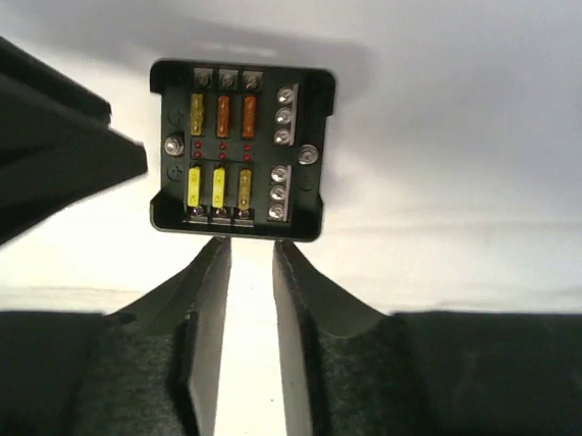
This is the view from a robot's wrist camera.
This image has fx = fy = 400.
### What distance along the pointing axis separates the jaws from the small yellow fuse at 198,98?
7.5 cm

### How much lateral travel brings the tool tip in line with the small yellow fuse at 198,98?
2.3 cm to the left

